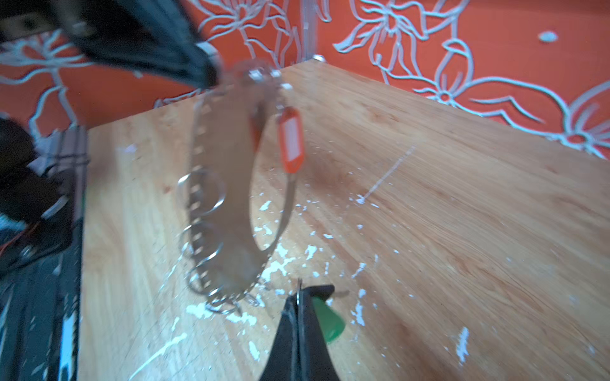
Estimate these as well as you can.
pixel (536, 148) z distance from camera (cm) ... 37.0
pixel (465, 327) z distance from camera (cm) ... 20.0
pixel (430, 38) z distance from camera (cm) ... 50.0
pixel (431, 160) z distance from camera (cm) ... 36.7
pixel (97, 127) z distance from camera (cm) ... 53.1
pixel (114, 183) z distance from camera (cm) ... 37.8
